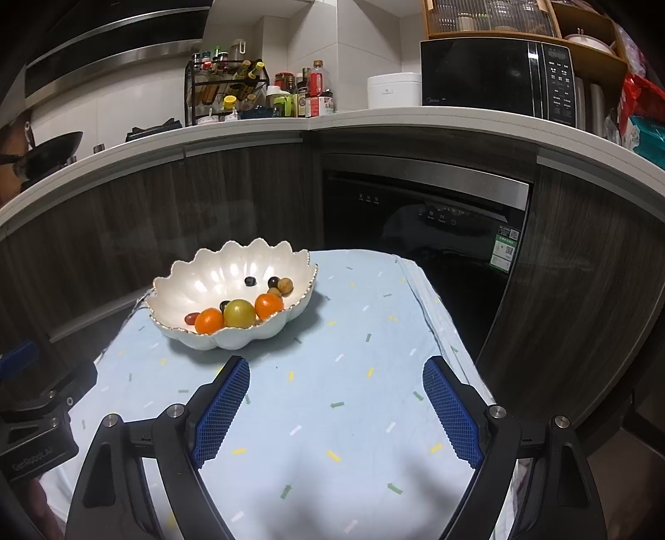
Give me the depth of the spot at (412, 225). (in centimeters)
56.1 centimeters
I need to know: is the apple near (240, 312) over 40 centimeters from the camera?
no
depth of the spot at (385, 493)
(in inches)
6.4 inches
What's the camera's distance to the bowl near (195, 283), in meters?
0.437 meters
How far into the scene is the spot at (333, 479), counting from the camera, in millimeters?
180 millimeters
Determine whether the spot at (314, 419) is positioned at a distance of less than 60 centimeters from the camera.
yes
